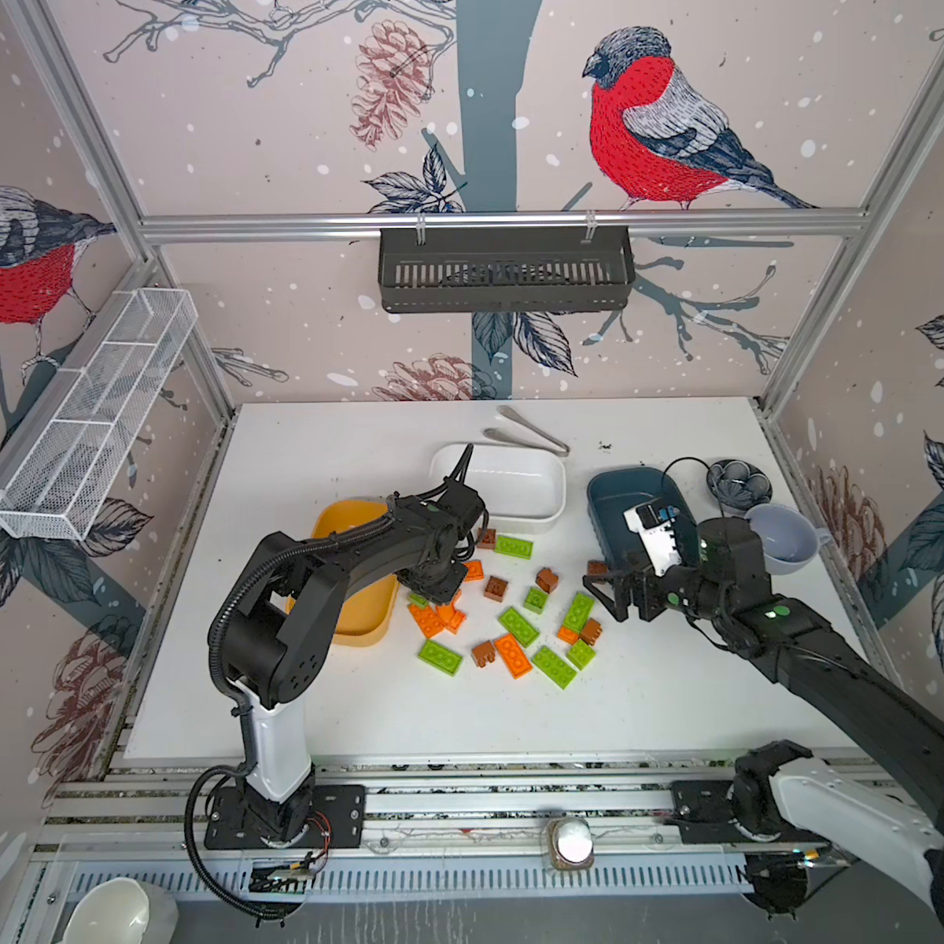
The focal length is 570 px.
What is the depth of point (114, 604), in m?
0.911
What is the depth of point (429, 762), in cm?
81.1
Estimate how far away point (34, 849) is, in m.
0.731
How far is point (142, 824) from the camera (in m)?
0.753
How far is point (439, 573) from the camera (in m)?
0.807
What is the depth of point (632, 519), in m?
0.750
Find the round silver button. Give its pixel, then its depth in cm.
(571, 839), 63.5 cm
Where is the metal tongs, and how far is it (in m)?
(521, 430), 1.214 m
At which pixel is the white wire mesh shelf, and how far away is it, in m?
(93, 412), 0.806 m
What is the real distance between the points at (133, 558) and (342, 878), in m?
0.593
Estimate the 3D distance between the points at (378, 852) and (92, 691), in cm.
48.8
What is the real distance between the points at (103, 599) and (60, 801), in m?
0.269
